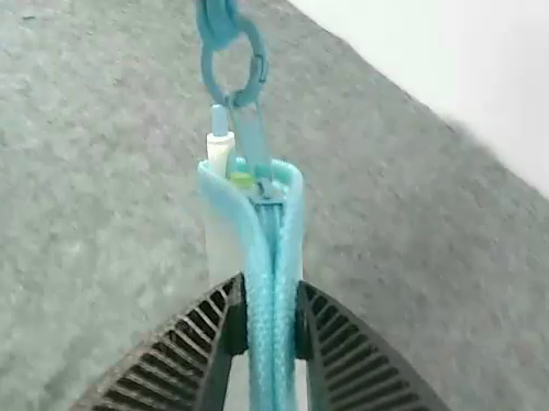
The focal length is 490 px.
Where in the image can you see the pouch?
(265, 232)

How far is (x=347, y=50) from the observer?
51.8cm

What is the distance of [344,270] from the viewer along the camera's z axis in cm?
37.2

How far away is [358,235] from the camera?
1.285 ft

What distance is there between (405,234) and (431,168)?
0.270 ft

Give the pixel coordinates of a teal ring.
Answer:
(233, 55)

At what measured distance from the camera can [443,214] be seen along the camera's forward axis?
418 millimetres

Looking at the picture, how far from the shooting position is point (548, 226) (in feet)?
1.407

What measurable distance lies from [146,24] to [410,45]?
0.254m

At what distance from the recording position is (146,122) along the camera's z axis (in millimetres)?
421

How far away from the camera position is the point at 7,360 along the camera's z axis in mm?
304

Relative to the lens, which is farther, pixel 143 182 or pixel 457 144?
pixel 457 144

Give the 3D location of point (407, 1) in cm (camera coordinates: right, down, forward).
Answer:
(12.2, -18.7, 45.0)

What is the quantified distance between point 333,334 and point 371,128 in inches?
14.76

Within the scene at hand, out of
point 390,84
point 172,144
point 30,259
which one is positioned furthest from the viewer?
point 390,84

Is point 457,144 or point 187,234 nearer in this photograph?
point 187,234

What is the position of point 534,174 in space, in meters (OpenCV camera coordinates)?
(0.244, -0.029, 0.452)

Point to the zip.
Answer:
(267, 264)

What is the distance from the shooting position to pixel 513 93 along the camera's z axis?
429mm

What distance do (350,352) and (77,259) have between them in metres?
0.285
